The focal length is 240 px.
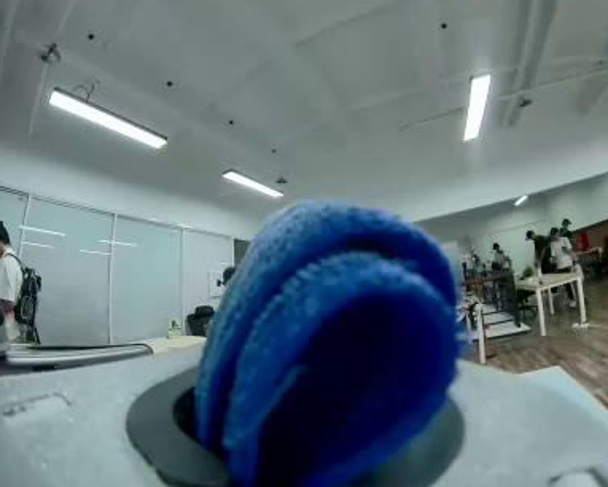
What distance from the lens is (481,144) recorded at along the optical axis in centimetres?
349.3

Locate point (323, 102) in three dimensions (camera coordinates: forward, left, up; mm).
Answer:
(2999, -291, 1968)

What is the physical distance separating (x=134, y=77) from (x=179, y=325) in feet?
10.362

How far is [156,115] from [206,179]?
1605 mm

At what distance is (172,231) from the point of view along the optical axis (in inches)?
134.99

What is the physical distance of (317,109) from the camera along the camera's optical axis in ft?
10.234

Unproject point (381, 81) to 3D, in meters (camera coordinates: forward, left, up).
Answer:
(2.635, -1.036, 2.091)

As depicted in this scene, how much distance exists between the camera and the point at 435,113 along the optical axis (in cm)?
320.6

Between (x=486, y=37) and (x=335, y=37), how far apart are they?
1.815 metres

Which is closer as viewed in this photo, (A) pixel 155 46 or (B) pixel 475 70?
(A) pixel 155 46

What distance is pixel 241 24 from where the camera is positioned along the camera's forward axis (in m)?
1.730

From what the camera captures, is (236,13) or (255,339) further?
(236,13)

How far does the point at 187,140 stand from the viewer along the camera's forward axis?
332.0cm

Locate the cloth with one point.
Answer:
(328, 358)

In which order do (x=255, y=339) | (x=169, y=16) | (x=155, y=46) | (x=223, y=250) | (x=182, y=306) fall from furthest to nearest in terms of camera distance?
(x=223, y=250) > (x=182, y=306) > (x=155, y=46) > (x=169, y=16) > (x=255, y=339)

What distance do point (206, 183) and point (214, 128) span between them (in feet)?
4.153

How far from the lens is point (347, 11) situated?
1679mm

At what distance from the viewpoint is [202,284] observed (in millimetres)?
3772
